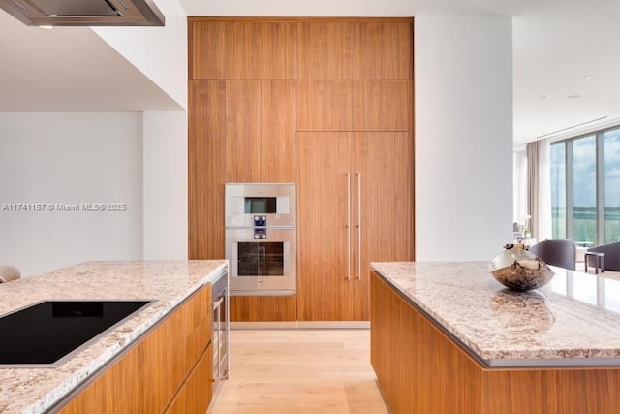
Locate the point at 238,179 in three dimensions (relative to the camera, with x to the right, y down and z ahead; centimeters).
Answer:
(-70, -26, 416)

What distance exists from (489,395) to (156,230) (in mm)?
3591

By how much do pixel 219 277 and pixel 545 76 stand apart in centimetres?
530

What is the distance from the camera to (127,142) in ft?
14.8

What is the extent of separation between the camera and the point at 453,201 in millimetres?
4113

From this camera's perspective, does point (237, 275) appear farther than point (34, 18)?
Yes

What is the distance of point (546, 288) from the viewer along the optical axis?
1903mm

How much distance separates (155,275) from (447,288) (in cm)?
147

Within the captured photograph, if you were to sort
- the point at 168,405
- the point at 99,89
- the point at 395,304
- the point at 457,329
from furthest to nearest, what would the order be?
the point at 99,89 > the point at 395,304 > the point at 168,405 > the point at 457,329

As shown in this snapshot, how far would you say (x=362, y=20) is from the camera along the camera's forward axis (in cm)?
418

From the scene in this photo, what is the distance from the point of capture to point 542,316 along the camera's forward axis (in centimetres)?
142

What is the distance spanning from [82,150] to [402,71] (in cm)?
342

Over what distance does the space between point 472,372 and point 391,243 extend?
301 centimetres

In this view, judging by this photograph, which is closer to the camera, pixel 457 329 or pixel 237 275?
pixel 457 329

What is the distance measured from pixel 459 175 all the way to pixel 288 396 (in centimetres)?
259

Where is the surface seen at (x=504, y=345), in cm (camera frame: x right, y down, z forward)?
(51, 37, 113)

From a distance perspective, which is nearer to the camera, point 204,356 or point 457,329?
point 457,329

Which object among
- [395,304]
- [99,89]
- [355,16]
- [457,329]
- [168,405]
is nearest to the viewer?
[457,329]

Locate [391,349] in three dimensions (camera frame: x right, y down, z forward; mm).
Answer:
(431, 750, 2244)

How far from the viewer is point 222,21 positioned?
4164 millimetres

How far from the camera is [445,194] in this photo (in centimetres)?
411

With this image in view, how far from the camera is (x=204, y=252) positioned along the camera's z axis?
417cm

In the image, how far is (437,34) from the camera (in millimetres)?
4133
